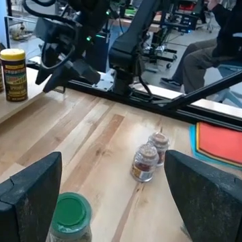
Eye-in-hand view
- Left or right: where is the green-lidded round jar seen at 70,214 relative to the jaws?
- Left, as far as I can tell.
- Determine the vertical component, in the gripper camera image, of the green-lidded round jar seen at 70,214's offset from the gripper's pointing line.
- Approximately 9.8 cm down.
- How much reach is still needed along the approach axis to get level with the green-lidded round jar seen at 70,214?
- 6.8 cm.
